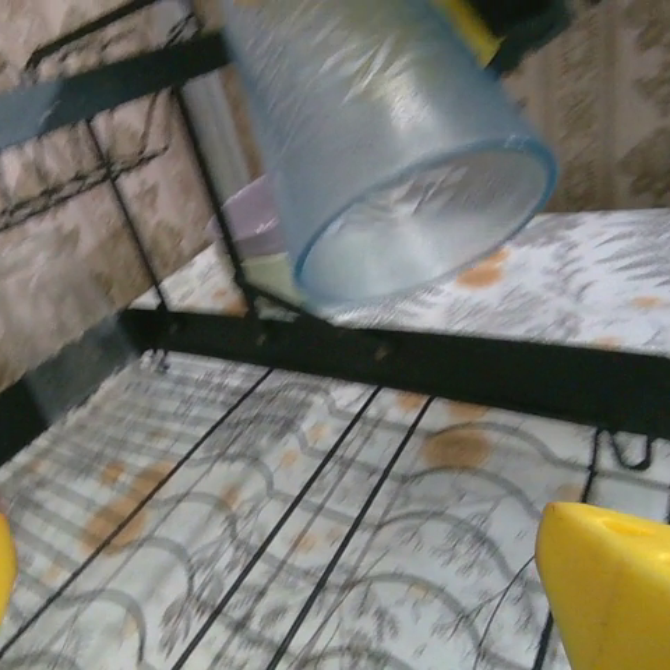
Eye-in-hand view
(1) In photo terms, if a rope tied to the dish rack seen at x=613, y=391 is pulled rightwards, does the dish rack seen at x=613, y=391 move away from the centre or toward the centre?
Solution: away from the centre
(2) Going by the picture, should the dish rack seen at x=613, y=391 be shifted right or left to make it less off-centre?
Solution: left
